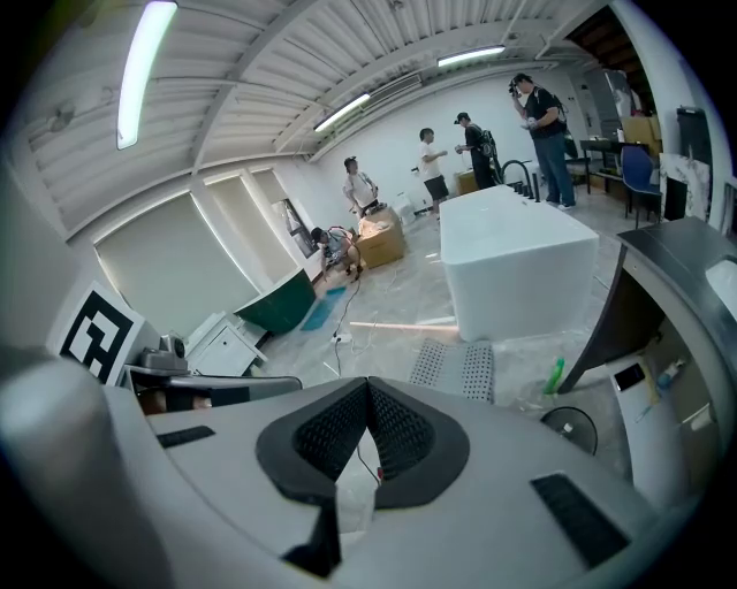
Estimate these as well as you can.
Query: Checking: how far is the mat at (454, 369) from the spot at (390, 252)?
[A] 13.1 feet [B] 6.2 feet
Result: B
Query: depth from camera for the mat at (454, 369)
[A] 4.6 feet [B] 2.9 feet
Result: B
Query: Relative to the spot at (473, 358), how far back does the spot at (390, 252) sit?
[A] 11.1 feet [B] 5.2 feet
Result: B
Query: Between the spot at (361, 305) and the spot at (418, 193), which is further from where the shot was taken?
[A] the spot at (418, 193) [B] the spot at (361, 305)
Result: A
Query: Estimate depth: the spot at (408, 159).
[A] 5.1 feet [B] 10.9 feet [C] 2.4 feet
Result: B
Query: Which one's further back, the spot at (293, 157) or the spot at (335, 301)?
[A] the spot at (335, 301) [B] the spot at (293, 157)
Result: B
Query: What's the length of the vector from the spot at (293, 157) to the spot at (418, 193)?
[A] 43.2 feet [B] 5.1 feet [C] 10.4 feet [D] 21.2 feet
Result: C
